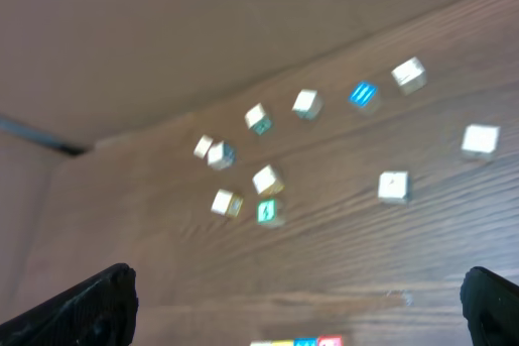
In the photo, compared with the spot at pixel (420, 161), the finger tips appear lower.
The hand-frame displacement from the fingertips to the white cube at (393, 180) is 10.3 cm right, 11.0 cm down and 27.7 cm forward.
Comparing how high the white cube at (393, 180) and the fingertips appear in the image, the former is higher.
